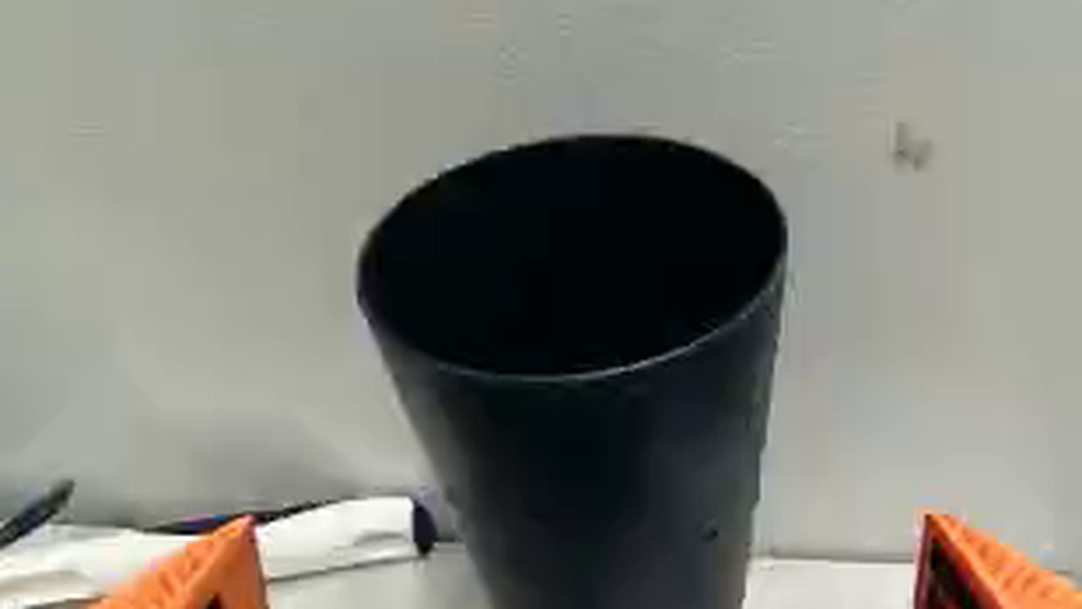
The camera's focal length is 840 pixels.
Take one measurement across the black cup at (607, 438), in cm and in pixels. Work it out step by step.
Real span ≈ 7.5 cm
Edges: (449, 507), (771, 369)
Span in the image = √((771 − 449)² + (507 − 369)²) = 350 px
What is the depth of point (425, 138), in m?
0.220
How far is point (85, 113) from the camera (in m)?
0.229
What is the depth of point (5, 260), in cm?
26.9
